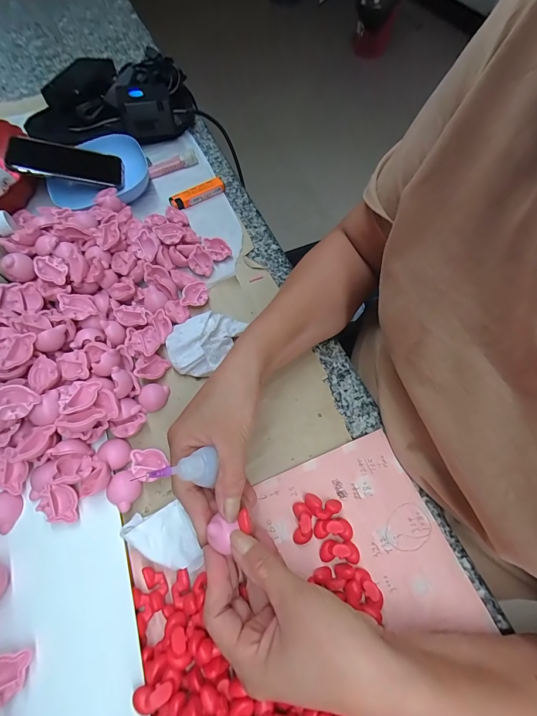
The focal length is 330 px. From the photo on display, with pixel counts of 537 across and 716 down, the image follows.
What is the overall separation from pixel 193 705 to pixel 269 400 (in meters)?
0.22

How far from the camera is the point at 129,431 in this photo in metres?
0.31

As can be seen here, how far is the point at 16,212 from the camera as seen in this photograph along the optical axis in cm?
44.3

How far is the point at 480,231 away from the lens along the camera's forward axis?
0.20 meters

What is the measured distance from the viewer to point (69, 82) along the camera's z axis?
0.59 m

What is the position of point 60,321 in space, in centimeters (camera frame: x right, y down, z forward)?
(-20.1, -3.5, 31.4)

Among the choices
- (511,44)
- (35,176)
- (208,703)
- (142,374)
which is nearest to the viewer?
(511,44)

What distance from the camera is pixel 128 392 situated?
31.7 cm

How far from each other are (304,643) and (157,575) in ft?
0.44

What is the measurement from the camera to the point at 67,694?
0.23 meters

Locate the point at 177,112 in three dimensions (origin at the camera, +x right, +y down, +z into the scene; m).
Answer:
(-0.145, -0.390, 0.518)

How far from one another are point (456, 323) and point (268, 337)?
14.5 cm

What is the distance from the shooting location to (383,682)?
17.2 cm

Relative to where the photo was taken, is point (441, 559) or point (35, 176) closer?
point (441, 559)

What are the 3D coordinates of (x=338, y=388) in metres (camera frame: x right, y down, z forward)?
(0.073, 0.032, 0.341)

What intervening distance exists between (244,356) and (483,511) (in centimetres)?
20.1

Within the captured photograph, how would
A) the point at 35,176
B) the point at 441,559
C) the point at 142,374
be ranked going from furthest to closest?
the point at 35,176, the point at 142,374, the point at 441,559

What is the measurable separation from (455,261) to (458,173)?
52mm

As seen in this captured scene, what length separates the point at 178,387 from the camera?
1.127 ft

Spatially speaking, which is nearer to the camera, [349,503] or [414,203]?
[414,203]

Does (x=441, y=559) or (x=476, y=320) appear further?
(x=441, y=559)

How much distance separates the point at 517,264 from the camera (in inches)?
7.24

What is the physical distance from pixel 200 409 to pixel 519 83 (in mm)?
270
